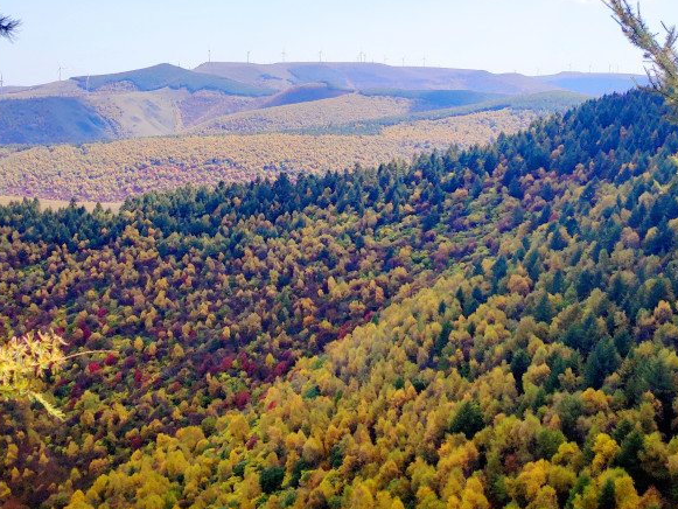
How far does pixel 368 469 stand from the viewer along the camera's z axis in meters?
82.4

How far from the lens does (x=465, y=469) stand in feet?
246

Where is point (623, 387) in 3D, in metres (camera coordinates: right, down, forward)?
(35.38, 16.12, 77.88)

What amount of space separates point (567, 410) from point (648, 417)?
8426 mm

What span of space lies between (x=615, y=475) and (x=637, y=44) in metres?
55.8

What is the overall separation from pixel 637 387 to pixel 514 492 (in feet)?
67.4

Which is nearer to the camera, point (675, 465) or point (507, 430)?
point (675, 465)

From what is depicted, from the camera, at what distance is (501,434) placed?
249ft

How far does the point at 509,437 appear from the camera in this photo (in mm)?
75813

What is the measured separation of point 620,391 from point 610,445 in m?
11.8

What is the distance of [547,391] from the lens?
268 ft

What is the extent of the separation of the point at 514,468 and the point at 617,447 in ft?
38.9

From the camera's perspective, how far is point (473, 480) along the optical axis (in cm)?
6934

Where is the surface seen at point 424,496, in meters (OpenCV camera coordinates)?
(9.50, 27.05, 71.09)

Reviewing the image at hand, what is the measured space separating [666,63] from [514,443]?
65678 millimetres

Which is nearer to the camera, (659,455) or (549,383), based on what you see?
(659,455)

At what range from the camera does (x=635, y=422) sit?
230ft

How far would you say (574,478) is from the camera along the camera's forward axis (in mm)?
66551

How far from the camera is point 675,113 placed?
17542 mm

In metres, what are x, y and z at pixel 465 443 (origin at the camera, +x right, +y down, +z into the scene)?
(15.66, 23.25, 78.29)
